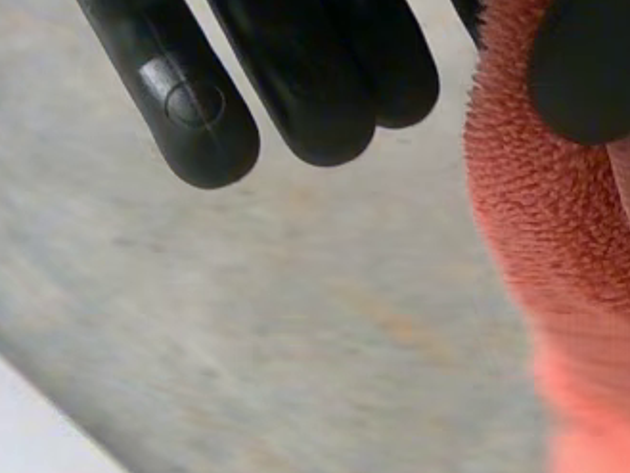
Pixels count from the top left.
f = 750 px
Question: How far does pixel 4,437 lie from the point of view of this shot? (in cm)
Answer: approx. 60.6 centimetres

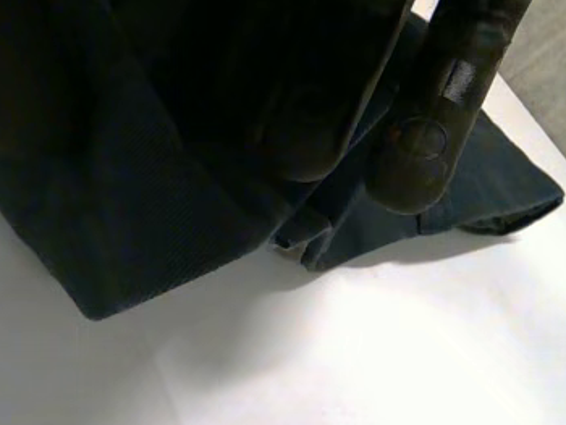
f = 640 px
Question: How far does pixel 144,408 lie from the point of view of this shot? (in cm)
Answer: approx. 13.1 centimetres

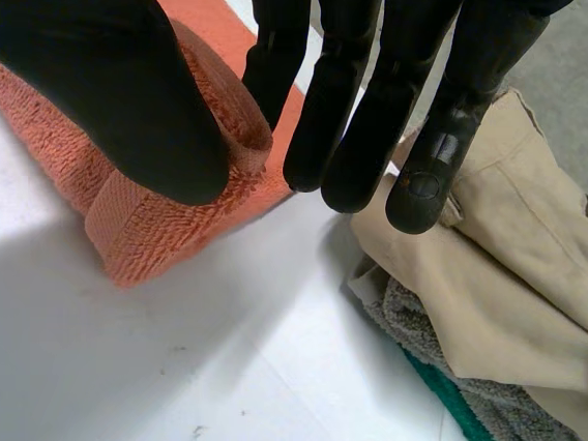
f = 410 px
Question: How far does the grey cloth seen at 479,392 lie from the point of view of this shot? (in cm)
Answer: approx. 24.1 centimetres

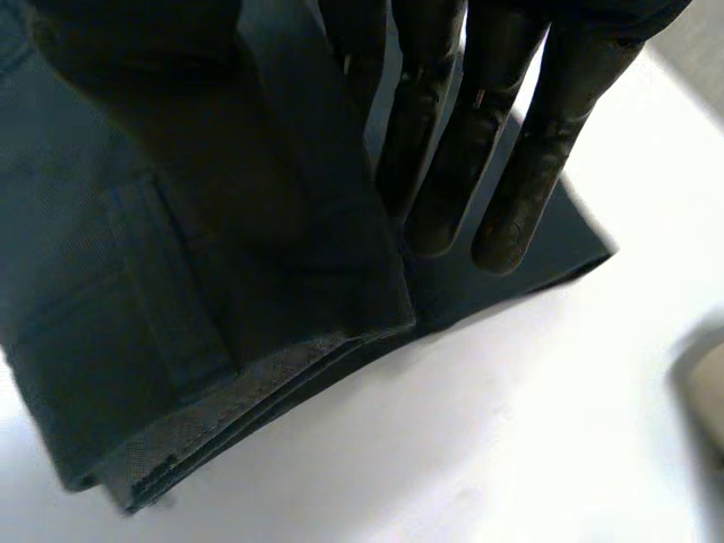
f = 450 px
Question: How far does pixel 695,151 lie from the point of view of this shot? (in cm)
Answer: approx. 45.9 centimetres

